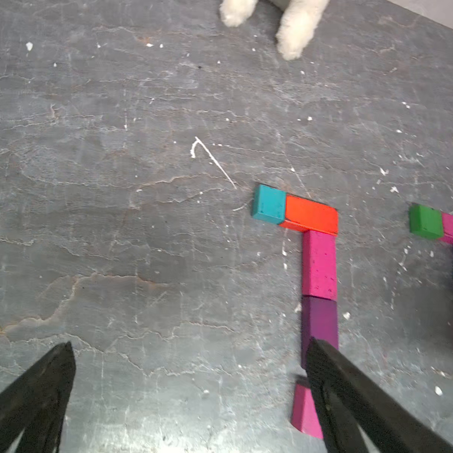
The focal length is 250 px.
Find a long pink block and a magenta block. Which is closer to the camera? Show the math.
Long pink block: at (318, 242), depth ~ 25.7 cm
Magenta block: at (303, 420), depth ~ 21.0 cm
Compare the depths: 21.0 < 25.7
Closer to the camera: magenta block
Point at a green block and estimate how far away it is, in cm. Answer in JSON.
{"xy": [427, 222], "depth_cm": 29.1}
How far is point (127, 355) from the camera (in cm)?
20.9
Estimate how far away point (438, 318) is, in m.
0.275
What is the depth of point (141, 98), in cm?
28.2
